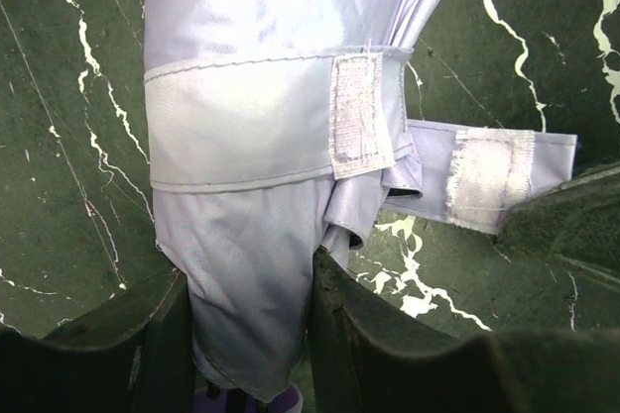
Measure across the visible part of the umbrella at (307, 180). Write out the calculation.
True size ≈ 10.2 cm
Edge pixels: (151, 180), (564, 180)
Apparent size = 564 − 151 = 413 px
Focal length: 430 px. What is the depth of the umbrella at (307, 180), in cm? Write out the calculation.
Depth = focal length × true size / apparent size = 430 × 10.2 / 413 = 10.6 cm
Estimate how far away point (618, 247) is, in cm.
9.6
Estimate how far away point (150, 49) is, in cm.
10.0
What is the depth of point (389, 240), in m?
0.16
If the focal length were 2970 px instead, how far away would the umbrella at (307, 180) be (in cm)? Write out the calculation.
Depth = focal length × true size / apparent size = 2970 × 10.2 / 413 = 73.4 cm
